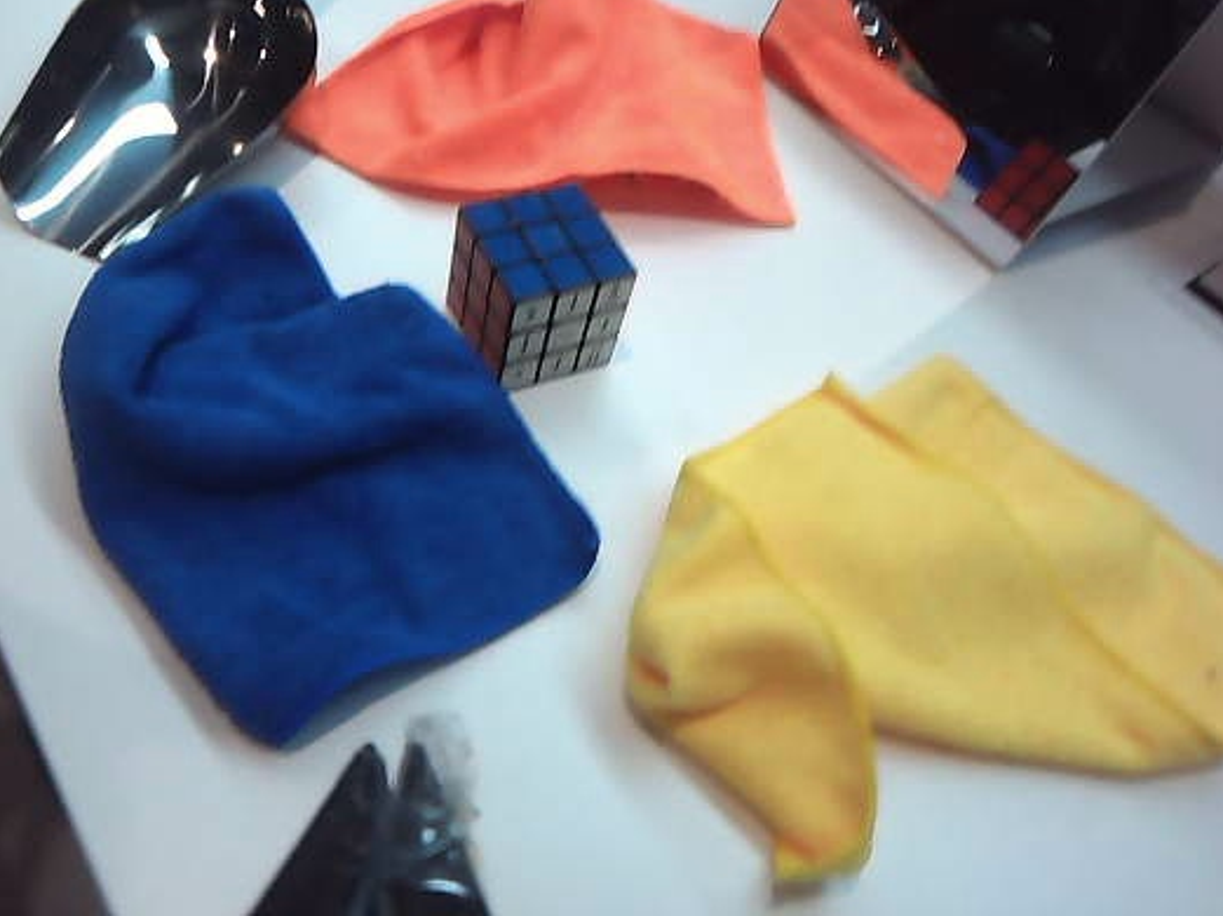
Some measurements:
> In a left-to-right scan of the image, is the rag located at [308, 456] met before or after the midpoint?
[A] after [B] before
B
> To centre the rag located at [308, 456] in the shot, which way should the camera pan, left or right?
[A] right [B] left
B
